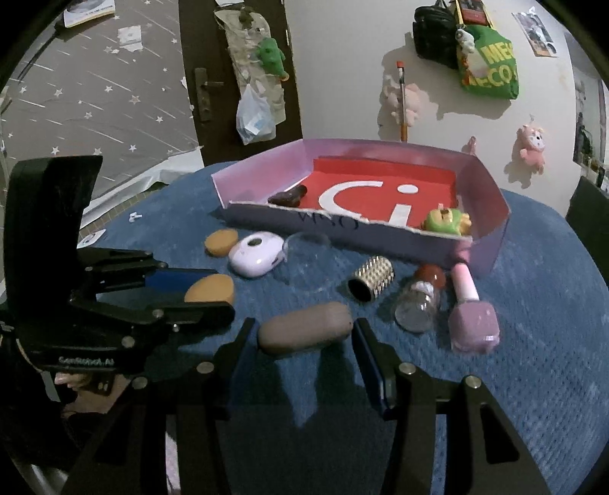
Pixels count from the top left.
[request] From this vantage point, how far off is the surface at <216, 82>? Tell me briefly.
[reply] I'd estimate 727 mm.
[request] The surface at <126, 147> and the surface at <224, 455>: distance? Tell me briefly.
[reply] I get 833 mm.
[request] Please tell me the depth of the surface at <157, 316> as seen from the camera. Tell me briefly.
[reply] That's 105 mm.
